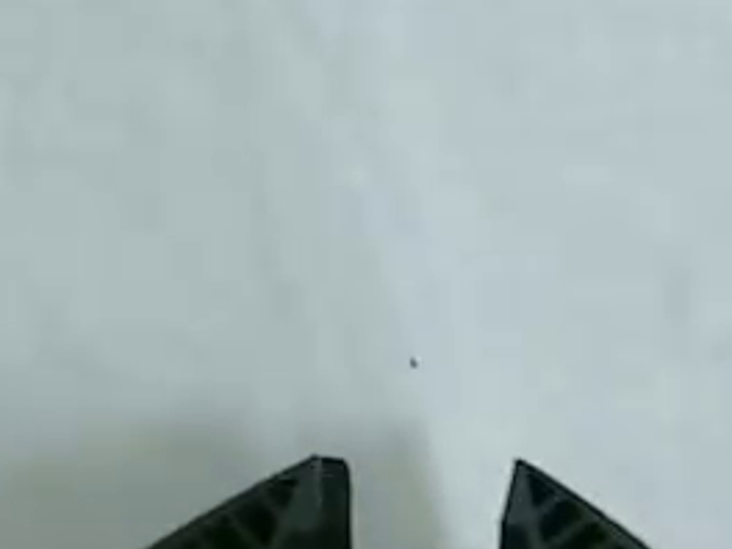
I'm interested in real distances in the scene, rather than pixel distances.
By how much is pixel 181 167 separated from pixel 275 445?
0.107 ft

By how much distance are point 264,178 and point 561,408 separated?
0.042m

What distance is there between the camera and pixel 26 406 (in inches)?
5.39

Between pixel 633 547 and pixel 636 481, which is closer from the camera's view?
pixel 633 547

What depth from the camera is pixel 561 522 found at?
119 mm

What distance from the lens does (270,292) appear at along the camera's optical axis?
0.140 meters

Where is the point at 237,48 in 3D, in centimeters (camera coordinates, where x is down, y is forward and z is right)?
(-2.5, 14.2, -1.4)

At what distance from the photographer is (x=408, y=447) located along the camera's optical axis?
0.139 m

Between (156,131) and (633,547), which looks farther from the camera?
(156,131)

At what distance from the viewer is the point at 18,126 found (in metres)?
0.139

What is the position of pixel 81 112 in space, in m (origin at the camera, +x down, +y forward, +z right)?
(-0.018, 0.140, -0.031)

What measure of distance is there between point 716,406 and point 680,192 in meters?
0.025

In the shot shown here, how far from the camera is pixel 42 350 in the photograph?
138 mm

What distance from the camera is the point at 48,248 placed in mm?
139

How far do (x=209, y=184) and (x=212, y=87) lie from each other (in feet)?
0.036

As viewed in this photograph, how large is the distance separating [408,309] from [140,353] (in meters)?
0.030

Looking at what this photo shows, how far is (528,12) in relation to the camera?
0.474ft

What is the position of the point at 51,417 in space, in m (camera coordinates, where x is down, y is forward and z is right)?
(0.016, 0.137, -0.034)

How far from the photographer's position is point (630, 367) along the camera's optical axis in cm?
14.1
